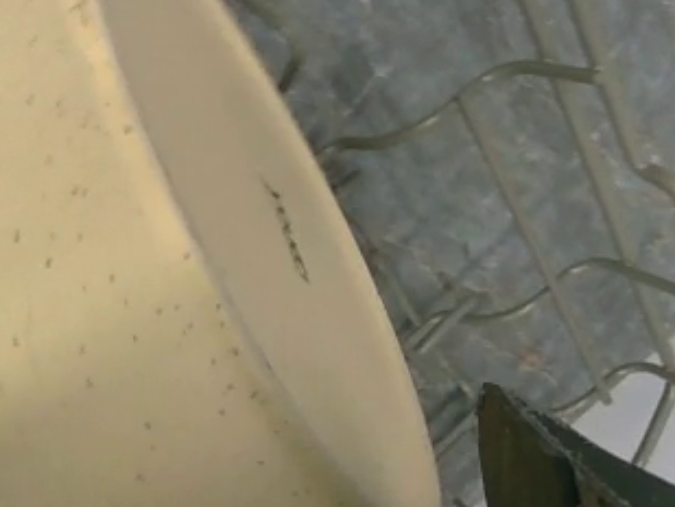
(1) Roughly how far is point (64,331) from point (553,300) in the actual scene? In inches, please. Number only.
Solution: 12.5
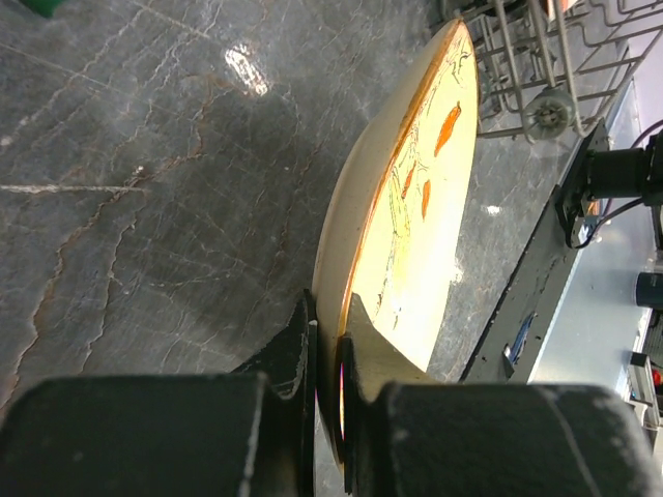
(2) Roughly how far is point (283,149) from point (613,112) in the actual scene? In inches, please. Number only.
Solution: 25.2
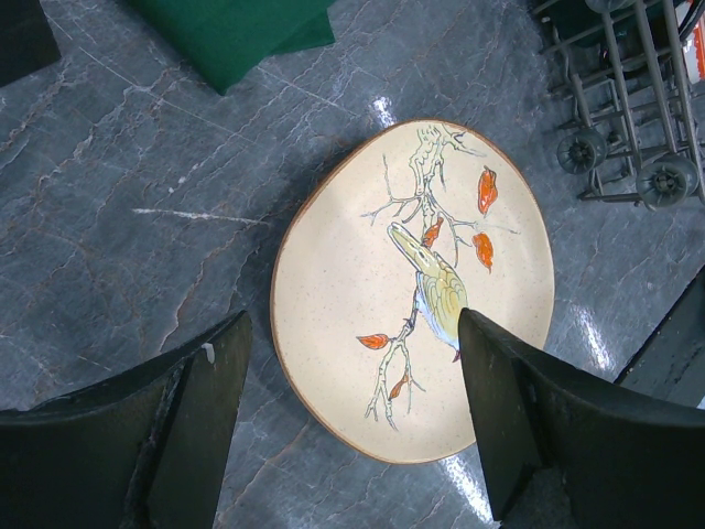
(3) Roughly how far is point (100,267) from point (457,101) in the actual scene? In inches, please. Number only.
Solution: 9.3
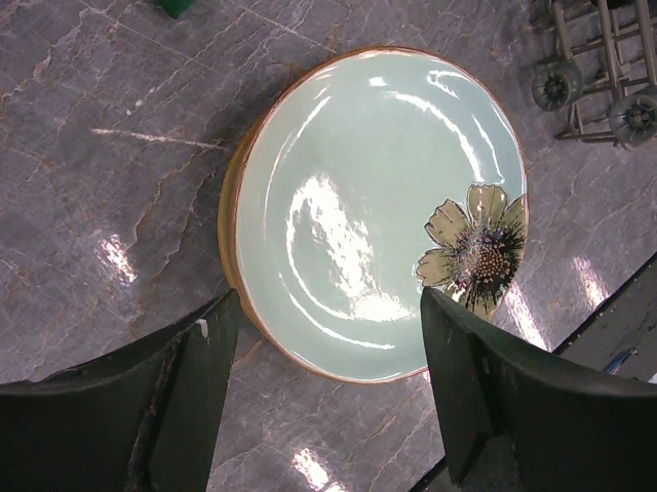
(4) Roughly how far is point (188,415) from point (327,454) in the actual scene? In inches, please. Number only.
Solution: 8.6
